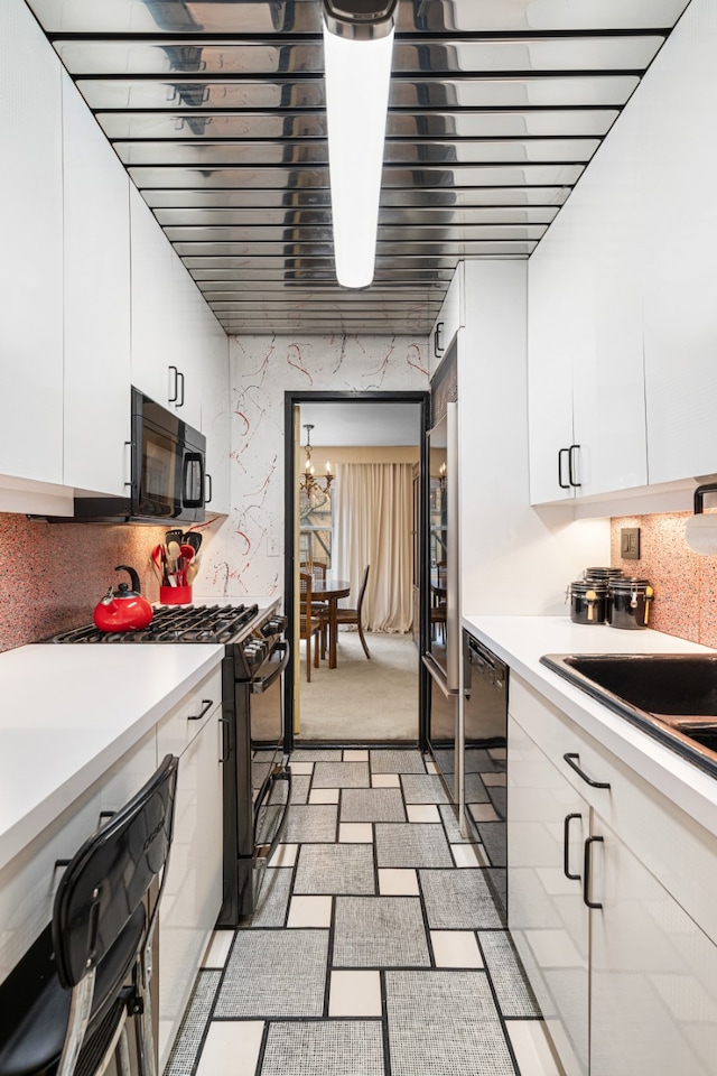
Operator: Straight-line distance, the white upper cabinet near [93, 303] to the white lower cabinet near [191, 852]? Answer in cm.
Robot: 116.4
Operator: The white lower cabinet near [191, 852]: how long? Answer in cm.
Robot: 81.9
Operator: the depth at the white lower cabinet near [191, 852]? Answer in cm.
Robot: 138.4
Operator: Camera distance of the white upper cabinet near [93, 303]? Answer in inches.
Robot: 55.6
